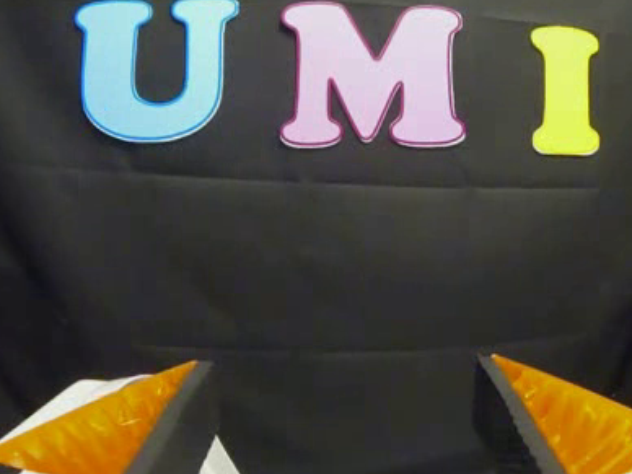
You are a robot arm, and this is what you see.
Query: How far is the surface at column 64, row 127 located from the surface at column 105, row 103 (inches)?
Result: 4.0 inches
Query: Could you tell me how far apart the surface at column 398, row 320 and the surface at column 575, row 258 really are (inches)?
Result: 16.2 inches
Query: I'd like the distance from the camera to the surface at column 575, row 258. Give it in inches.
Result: 41.4 inches
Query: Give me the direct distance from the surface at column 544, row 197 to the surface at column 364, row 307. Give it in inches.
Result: 17.4 inches
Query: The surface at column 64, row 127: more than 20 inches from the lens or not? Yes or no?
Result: Yes
